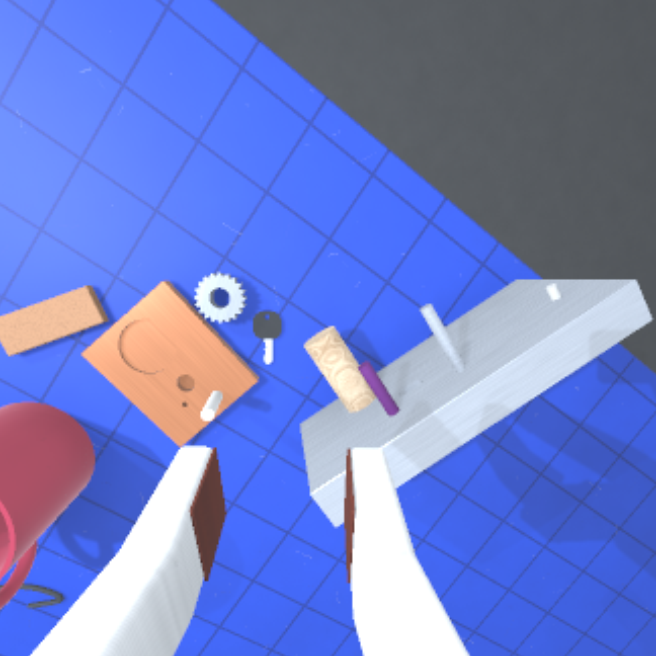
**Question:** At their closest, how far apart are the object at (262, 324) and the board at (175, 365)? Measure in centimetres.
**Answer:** approximately 1.2 cm

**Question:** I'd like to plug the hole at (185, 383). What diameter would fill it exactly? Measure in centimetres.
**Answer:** approximately 1.3 cm

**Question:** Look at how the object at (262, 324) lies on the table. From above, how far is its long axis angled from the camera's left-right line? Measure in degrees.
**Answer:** approximately 89 degrees

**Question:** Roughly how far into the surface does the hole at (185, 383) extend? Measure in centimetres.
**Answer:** approximately 0.8 cm

